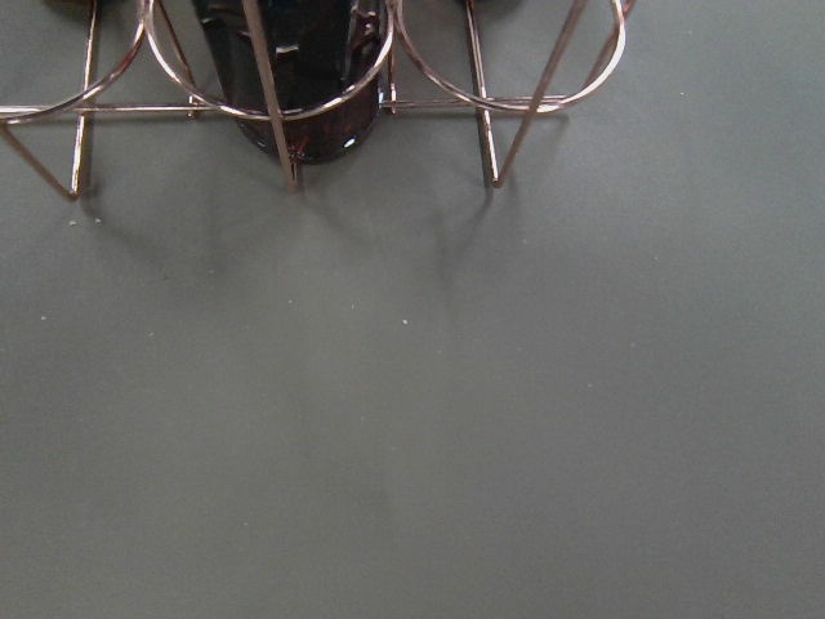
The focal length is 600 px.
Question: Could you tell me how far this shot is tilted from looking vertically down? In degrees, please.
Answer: 17°

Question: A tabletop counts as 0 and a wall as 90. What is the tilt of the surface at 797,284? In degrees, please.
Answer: 0°

